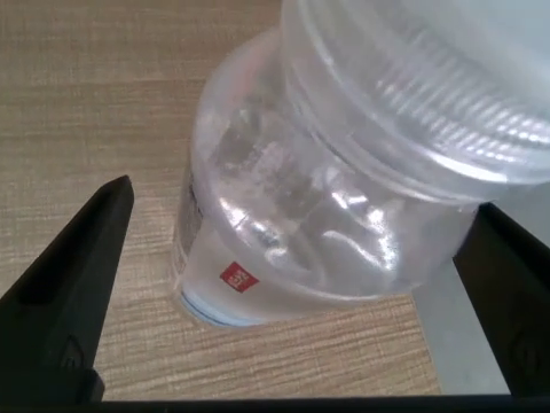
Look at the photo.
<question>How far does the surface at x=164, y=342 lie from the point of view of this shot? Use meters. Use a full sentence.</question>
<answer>The surface at x=164, y=342 has a depth from the camera of 0.207 m.</answer>
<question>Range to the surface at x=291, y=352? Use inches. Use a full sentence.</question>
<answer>In camera coordinates, the surface at x=291, y=352 has a depth of 9.0 in.</answer>
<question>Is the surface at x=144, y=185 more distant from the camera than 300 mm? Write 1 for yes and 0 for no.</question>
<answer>0</answer>
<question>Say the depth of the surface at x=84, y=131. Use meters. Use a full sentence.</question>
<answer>From the lens, the surface at x=84, y=131 is about 0.234 m away.</answer>
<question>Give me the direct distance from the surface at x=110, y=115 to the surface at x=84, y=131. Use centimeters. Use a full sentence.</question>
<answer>The straight-line distance between the surface at x=110, y=115 and the surface at x=84, y=131 is 2.1 cm.</answer>
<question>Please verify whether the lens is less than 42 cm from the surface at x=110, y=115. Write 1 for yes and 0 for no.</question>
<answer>1</answer>
